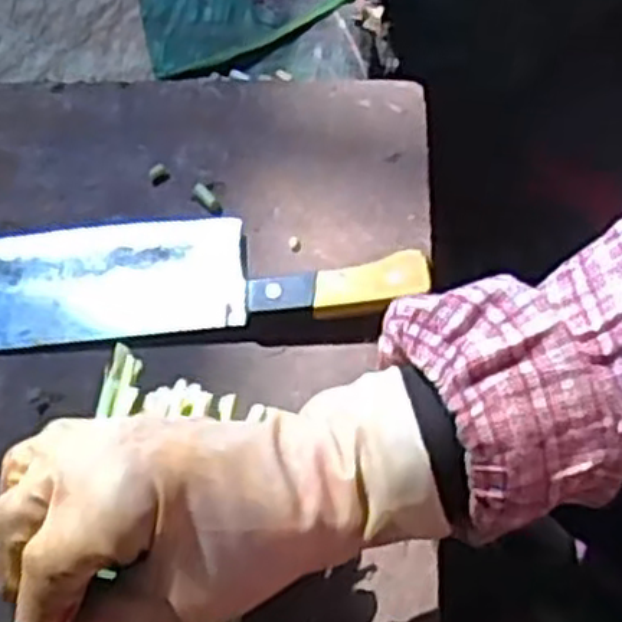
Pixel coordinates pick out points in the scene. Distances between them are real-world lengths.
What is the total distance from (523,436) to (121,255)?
28.0 cm

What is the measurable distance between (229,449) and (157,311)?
0.637ft

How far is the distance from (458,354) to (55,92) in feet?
1.174

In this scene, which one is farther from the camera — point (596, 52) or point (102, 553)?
point (596, 52)

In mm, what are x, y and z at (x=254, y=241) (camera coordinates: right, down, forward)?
(-31, -39, 537)

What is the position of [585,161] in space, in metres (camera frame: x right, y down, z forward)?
(0.279, -0.152, 0.972)

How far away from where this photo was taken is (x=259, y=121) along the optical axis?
578 millimetres

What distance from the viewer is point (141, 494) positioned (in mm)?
329

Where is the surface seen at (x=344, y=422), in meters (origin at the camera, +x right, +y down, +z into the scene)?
(0.013, 0.041, 0.362)

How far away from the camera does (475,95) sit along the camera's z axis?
37.65 inches

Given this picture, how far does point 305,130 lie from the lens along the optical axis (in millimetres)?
573

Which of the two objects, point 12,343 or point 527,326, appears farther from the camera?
point 12,343

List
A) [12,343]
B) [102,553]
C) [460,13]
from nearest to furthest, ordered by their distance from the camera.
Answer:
1. [102,553]
2. [12,343]
3. [460,13]

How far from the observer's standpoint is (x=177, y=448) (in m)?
0.339

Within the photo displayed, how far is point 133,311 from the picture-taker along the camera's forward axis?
0.528 meters

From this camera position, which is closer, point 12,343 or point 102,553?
point 102,553

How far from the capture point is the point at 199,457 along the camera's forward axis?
1.114 ft

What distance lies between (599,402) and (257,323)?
0.213 metres

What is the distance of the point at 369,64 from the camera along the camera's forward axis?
0.621 metres

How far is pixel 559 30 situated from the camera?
896 millimetres

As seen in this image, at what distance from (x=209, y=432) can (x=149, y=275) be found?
0.197 metres

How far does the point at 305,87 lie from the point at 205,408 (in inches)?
9.51

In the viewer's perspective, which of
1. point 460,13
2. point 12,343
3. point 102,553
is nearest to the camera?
point 102,553
